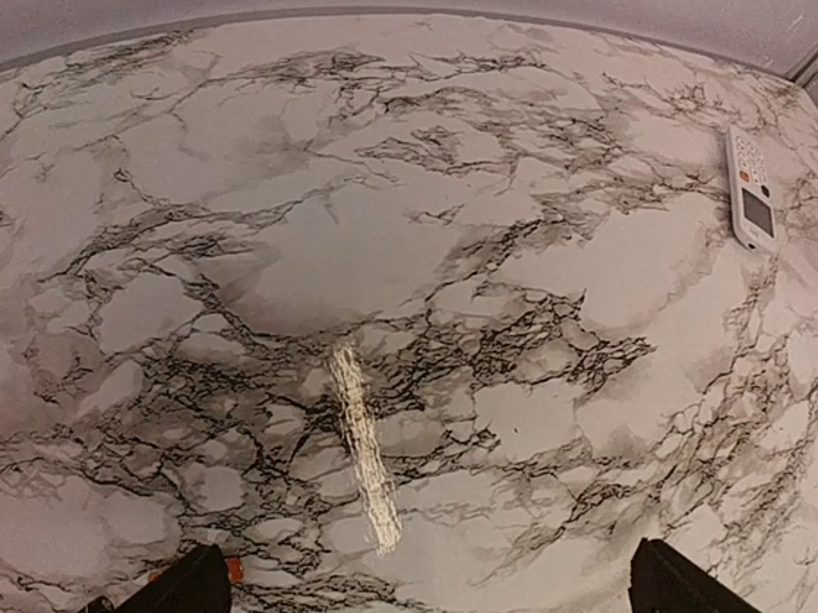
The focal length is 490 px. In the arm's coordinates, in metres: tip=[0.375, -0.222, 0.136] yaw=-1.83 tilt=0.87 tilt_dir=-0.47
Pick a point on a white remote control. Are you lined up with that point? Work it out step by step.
White remote control: at (752, 209)
Spot straight below the gripper: (364, 553)
Offset right in the image ~ 0.300 m
Offset up in the image ~ 0.230 m
Image right, in the arm's axes = (cos(yaw), sin(yaw)) = (cos(-1.83), sin(-1.83)) = (-0.256, -0.967)
Image up, in the arm's axes = (-sin(yaw), cos(yaw)) = (0.967, -0.256)
Move = offset right * image right + offset up * image up = 0.300 * (-0.256, -0.967) + 0.230 * (0.967, -0.256) = (0.146, -0.349) m
Goal = tip + move = (0.375, -0.222) + (0.146, -0.349) = (0.521, -0.571) m
Distance to move = sqrt(0.146**2 + (-0.349)**2) = 0.378 m
Lined up (within 0.02 m)? 0.378 >= 0.02, so no
